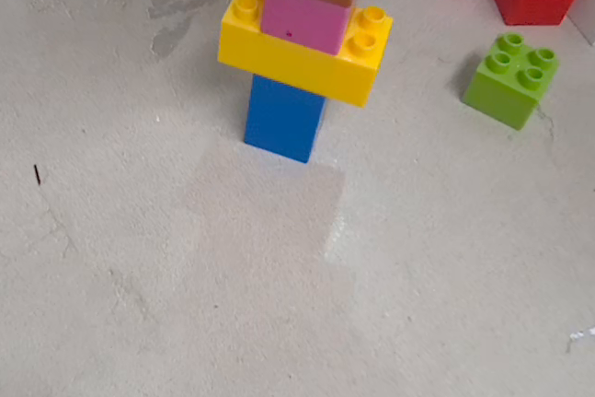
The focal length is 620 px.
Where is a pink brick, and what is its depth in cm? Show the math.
Location: (309, 20)
Opposite edges: (263, 7), (346, 32)
Size in pixels = √((346 − 263)² + (32 − 7)²) = 87 px
True size ≈ 3.2 cm
Depth = focal length × true size / size in pixels = 620 × 3.2 / 87 = 22.8 cm
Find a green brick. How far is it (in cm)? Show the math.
Location: (517, 70)
Opposite edges: (493, 118), (528, 46)
Size in pixels = √((528 − 493)² + (118 − 46)²) = 80 px
True size ≈ 3.7 cm
Depth = focal length × true size / size in pixels = 620 × 3.7 / 80 = 28.7 cm
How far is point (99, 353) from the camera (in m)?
0.23
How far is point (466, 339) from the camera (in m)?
0.24
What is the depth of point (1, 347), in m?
0.23
